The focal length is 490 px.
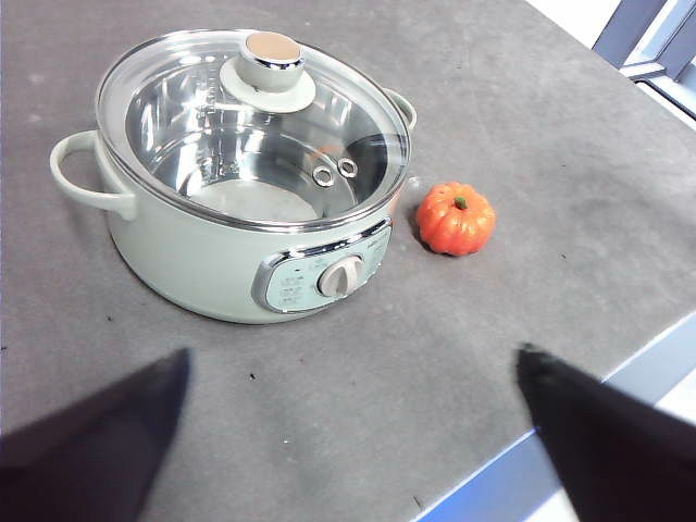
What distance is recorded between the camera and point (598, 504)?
99 millimetres

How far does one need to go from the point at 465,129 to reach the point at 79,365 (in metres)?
0.558

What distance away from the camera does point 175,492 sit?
339mm

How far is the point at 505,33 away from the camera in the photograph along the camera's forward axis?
37.21 inches

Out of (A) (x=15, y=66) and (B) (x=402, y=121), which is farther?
(A) (x=15, y=66)

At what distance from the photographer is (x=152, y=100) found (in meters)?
0.396

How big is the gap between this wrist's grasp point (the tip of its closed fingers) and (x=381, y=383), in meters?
0.306

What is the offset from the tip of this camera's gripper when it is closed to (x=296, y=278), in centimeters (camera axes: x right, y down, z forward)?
(-4.3, -1.4, 22.7)

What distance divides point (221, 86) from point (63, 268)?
0.204 m

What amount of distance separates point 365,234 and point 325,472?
0.594 feet

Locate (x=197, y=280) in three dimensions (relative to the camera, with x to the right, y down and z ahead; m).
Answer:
(-0.117, 0.014, 0.365)

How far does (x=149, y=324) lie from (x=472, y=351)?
0.954 feet

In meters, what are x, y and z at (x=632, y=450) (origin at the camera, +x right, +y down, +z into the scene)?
(0.049, 0.034, 0.088)

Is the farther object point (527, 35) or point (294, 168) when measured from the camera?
point (527, 35)

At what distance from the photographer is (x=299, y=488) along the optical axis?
36.0 centimetres

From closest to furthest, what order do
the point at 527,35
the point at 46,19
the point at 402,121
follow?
1. the point at 402,121
2. the point at 46,19
3. the point at 527,35

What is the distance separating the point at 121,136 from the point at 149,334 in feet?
0.519

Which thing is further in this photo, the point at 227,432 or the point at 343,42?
the point at 343,42

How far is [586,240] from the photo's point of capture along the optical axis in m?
0.619

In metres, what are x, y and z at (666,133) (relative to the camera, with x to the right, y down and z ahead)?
(0.531, -0.220, 0.849)

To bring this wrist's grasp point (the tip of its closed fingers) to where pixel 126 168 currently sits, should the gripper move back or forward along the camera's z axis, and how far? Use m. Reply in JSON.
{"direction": "forward", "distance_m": 0.193}

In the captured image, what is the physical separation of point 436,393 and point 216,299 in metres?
0.206

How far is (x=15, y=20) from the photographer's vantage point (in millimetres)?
609

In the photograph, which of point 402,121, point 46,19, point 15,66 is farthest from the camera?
point 46,19

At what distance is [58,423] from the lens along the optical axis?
8.9cm

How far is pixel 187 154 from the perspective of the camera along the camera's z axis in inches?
18.08

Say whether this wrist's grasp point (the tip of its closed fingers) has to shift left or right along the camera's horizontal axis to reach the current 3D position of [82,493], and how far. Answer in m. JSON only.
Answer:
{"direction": "left", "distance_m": 0.048}
